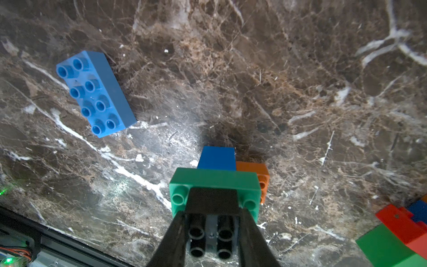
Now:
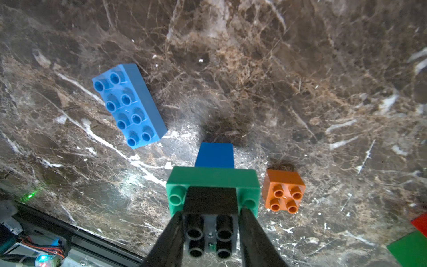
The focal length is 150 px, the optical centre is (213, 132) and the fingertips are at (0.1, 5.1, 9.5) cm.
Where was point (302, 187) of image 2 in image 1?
[270, 180]
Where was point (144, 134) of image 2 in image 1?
[108, 121]
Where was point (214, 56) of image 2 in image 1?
[178, 47]
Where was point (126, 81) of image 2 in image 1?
[90, 68]
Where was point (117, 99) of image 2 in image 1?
[81, 85]
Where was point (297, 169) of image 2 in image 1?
[264, 161]
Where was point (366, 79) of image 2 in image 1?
[320, 71]
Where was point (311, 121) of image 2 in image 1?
[273, 112]
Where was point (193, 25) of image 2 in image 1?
[157, 16]
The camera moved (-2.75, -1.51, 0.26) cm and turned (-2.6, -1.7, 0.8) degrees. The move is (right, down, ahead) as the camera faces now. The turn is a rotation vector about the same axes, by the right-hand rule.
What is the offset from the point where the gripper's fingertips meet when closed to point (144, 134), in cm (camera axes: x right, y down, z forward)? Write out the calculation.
In image 1: (108, 121)
Lens distortion: small
Corrected for the turn = (108, 121) rotated by (2.6, 1.7, -0.8) degrees = (114, 116)
Shift in x = 114 - 144 = -30 px
Pixels from centre = 114 - 213 = -99 px
Depth = (focal length * move right - pixels from centre * move ahead) / shift = (150 * (-2.75) - (-99) * 0.26) / (-30) = (-412.5 - (-25.74)) / (-30) = -386.76 / (-30) = 12.9 cm
Right of the camera = (x - centre x) * depth / focal length = (144 - 213) * 12.9 / 150 = -5.9 cm
Down from the camera = (y - centre y) * depth / focal length = (134 - 132) * 12.9 / 150 = 0.2 cm
From the fingertips = (right, down, depth) - fingertips = (-5.9, 0.2, 12.9) - (0.1, 5.1, 9.5) = (-6.0, -4.9, 3.4) cm
If I closed now, would that point be between the fingertips? no
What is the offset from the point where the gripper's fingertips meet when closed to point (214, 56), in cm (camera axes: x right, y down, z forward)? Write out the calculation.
In image 1: (178, 47)
Lens distortion: small
Corrected for the turn = (178, 47) rotated by (2.6, 1.7, -0.8) degrees = (181, 39)
Shift in x = 181 - 214 = -33 px
Pixels from centre = 181 - 213 = -32 px
Depth = (focal length * move right - pixels from centre * move ahead) / shift = (150 * (-2.75) - (-32) * 0.26) / (-33) = (-412.5 - (-8.32)) / (-33) = -404.18 / (-33) = 12.2 cm
Right of the camera: about 0.1 cm
Down from the camera: about -5.8 cm
From the fingertips = (right, down, depth) - fingertips = (0.1, -5.8, 12.2) - (0.1, 5.1, 9.5) = (0.0, -10.9, 2.7) cm
If I closed now, would that point be between the fingertips? no
